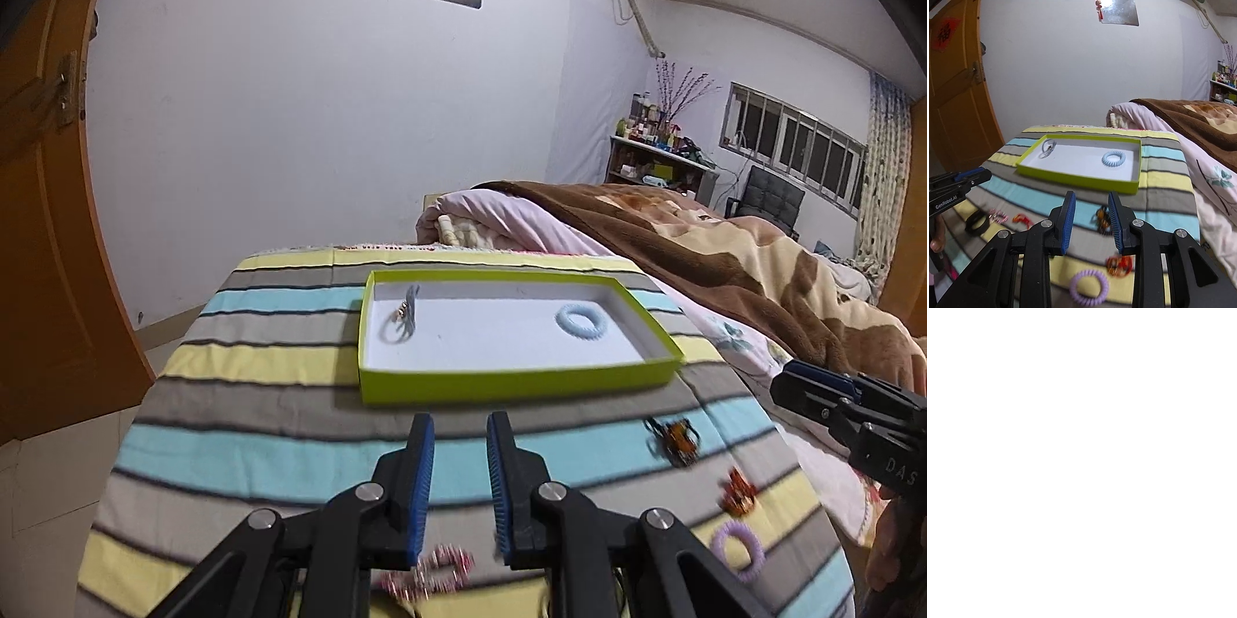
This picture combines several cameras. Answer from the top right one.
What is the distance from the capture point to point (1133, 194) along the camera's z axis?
24.7 centimetres

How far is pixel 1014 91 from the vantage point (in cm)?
116.0

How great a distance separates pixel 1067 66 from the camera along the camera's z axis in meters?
1.130

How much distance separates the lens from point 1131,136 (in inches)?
16.73

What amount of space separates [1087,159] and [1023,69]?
1178 millimetres

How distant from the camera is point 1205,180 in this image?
0.300 metres

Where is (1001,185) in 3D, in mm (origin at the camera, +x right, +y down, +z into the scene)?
(-201, 74, 313)

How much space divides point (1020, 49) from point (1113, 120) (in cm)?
105.9

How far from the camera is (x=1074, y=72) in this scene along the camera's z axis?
116.8 centimetres

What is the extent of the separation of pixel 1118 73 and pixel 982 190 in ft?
4.593

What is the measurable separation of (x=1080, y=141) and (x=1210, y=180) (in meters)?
0.394

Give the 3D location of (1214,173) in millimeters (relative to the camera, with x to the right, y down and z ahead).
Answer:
(370, 51, 283)

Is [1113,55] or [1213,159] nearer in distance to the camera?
[1213,159]

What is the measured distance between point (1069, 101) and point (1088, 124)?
30.8 cm

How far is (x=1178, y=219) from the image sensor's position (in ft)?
0.596

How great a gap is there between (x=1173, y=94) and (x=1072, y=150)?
165.4cm

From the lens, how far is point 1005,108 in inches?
48.20

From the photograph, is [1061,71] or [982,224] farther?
[1061,71]

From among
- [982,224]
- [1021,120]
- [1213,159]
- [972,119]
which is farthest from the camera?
[1021,120]

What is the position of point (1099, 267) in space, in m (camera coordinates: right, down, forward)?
(0.020, 0.151, 0.151)

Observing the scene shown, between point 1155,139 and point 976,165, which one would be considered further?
point 976,165

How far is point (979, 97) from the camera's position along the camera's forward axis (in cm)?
82.9

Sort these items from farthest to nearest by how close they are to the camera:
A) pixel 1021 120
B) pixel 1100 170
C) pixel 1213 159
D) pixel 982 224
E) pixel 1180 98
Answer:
pixel 1180 98 > pixel 1021 120 > pixel 1213 159 > pixel 1100 170 > pixel 982 224
